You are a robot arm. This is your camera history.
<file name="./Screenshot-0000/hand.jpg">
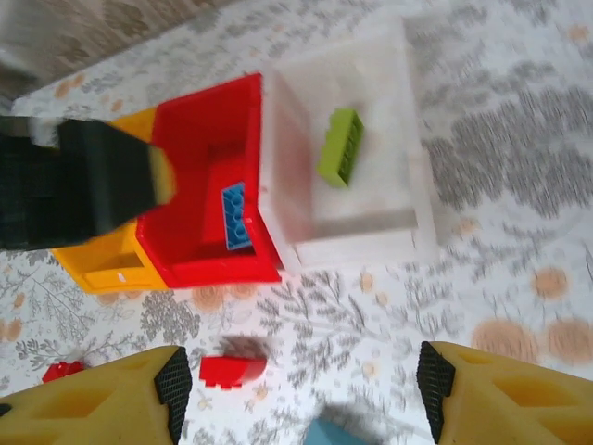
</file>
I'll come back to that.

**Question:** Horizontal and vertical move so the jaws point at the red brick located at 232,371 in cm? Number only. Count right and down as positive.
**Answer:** -5.5, 16.2

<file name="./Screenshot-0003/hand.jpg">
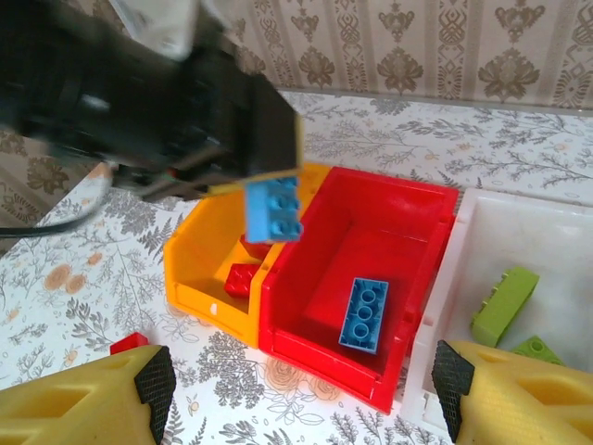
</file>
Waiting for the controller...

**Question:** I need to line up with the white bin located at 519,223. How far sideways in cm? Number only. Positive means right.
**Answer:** 17.7

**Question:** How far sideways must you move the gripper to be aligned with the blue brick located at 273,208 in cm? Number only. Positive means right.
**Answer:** -1.6

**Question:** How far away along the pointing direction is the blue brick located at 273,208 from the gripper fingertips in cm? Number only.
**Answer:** 13.7

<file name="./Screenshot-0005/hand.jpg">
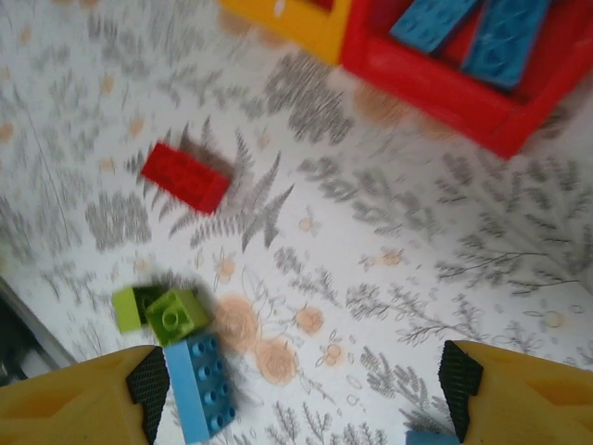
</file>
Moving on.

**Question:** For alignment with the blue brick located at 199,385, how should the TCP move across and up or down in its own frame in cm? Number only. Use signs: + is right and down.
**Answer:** -6.5, 12.4

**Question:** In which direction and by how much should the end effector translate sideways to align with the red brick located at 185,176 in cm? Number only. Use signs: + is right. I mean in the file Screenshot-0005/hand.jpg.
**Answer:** -8.4

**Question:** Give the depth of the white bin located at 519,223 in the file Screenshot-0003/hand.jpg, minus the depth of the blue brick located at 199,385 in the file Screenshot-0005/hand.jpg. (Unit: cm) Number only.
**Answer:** 5.4

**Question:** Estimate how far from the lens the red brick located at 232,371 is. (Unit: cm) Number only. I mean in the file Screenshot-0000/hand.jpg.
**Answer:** 29.3

